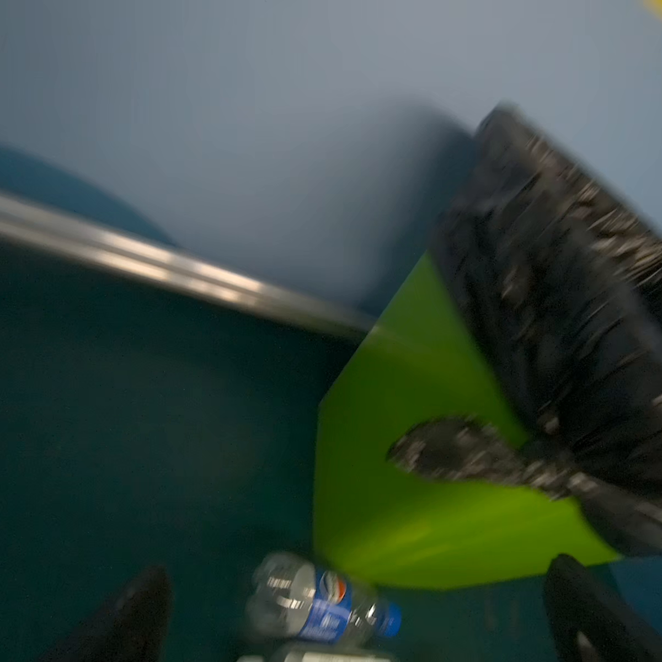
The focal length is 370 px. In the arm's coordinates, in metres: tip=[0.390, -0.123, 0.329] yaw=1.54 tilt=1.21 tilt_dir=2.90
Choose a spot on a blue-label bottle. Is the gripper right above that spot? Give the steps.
Blue-label bottle: pixel (329, 607)
Spot straight below the gripper: (161, 653)
Offset right in the image ≈ 0.131 m
Offset up in the image ≈ 0.031 m
Image right, in the arm's axes = (cos(yaw), sin(yaw)) = (cos(1.54), sin(1.54)) = (0.031, 1.000)
Image up, in the arm's axes = (-sin(yaw), cos(yaw)) = (-1.000, 0.031)
Move = offset right · image right + offset up · image up = 0.131 · (0.031, 1.000) + 0.031 · (-1.000, 0.031) = (-0.027, 0.132) m
Goal = tip + move = (0.390, -0.123) + (-0.027, 0.132) = (0.363, 0.009) m
Distance to move = √((-0.027)² + 0.132²) = 0.135 m
Lined up (within 0.02 m)? 0.135 ≥ 0.02, so no
